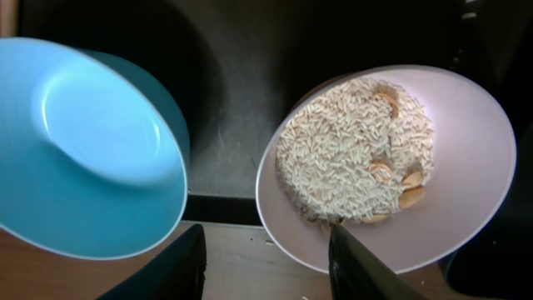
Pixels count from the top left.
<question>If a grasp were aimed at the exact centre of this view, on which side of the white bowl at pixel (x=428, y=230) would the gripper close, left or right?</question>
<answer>left</answer>
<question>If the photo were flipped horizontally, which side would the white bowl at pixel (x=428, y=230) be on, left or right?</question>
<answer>left</answer>
